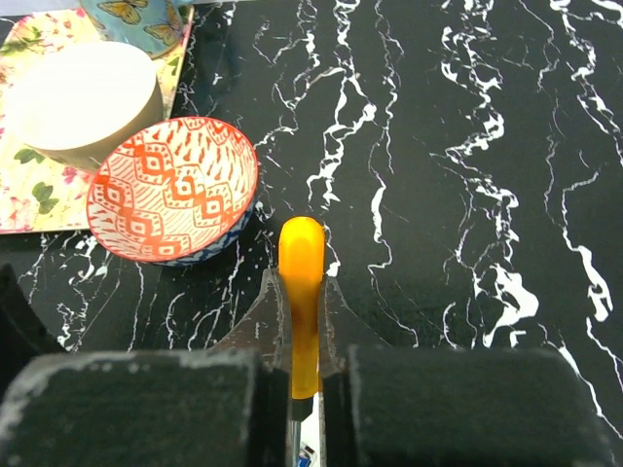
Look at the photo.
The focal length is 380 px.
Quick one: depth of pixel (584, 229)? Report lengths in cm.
27 cm

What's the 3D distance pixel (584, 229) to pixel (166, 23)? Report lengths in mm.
414 mm

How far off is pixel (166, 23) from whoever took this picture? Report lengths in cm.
38 cm

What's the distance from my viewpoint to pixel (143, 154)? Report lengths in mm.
285 mm

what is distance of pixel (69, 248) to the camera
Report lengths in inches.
12 in

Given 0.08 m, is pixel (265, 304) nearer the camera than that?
no

